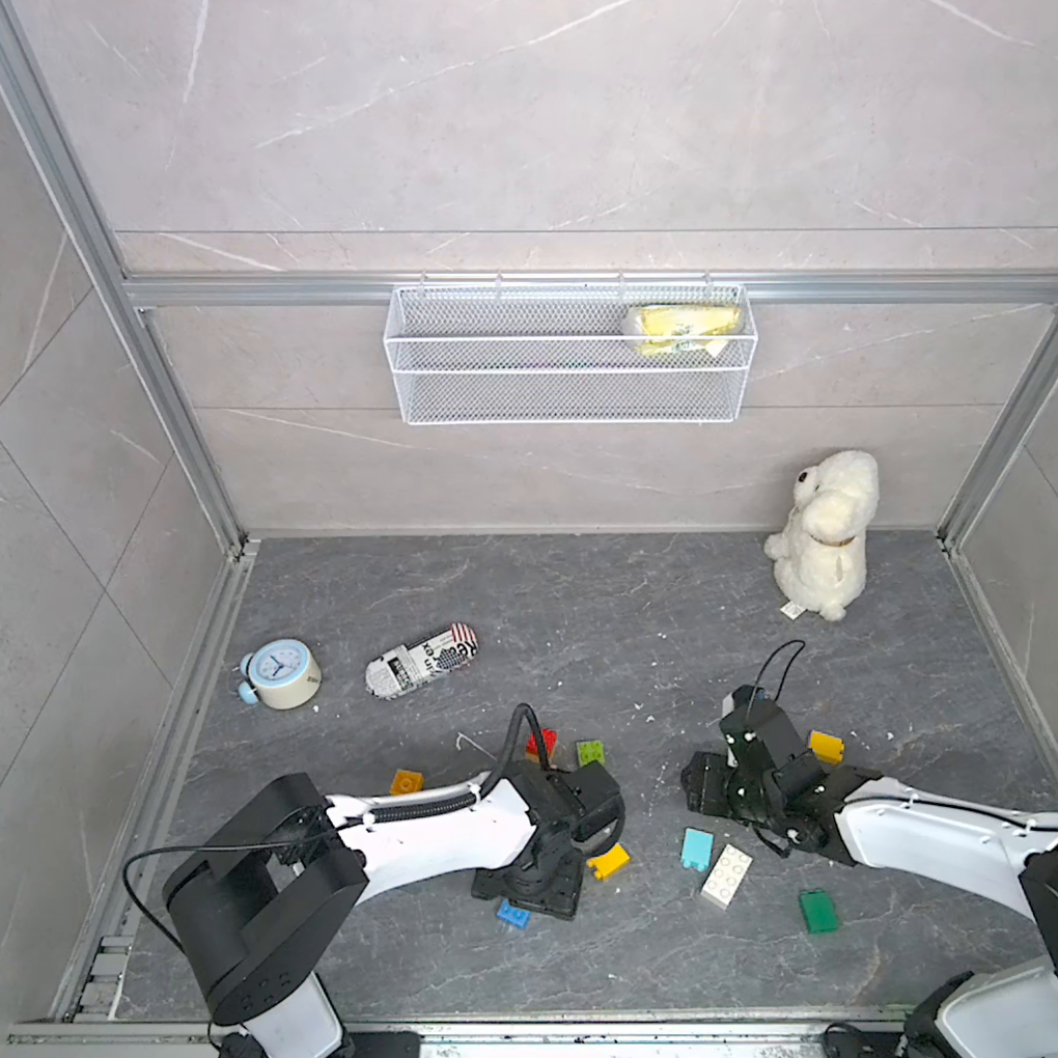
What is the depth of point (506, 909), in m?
0.840
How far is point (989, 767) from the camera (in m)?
0.970
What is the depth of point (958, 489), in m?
1.212
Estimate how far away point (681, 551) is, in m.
1.213
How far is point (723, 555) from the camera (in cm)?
120.8
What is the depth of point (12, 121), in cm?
77.8
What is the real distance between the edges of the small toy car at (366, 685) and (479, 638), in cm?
16.5
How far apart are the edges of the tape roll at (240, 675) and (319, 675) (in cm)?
10.3
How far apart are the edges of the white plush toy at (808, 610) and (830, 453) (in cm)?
22.6
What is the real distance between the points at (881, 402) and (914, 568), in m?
0.276
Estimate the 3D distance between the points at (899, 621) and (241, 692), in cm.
94.1
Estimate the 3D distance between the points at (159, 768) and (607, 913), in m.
0.634
